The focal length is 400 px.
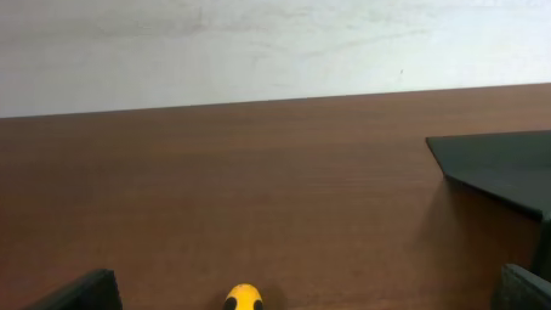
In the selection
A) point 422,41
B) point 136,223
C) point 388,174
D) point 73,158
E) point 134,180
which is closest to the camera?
point 136,223

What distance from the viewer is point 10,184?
0.479 meters

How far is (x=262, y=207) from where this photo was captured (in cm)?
39.7

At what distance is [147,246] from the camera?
366 mm

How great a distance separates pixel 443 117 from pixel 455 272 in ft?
0.927

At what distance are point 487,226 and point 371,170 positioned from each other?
5.24 inches

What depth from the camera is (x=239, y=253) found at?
1.134ft

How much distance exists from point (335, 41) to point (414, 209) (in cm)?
30.1

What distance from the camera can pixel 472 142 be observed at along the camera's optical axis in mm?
462

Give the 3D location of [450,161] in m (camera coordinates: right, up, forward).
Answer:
(0.199, -0.007, 0.432)

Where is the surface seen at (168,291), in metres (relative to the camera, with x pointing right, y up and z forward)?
(-0.084, -0.107, 0.319)

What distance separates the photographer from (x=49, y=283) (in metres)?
0.338

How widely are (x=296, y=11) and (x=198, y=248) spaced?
1.179 ft

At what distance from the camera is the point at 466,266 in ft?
1.000

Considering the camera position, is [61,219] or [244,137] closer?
[61,219]

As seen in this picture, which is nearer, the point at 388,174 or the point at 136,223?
the point at 136,223

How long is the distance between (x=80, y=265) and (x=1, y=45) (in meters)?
0.414

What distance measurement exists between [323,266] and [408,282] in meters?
0.068

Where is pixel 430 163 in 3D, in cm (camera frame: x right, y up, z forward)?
(17.6, -1.0, 43.4)

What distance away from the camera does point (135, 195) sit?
0.435 meters

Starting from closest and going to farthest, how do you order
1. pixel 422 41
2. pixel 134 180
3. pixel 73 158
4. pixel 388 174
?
pixel 388 174 → pixel 134 180 → pixel 73 158 → pixel 422 41

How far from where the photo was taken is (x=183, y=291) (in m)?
0.317

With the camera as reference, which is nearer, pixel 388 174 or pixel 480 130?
pixel 388 174
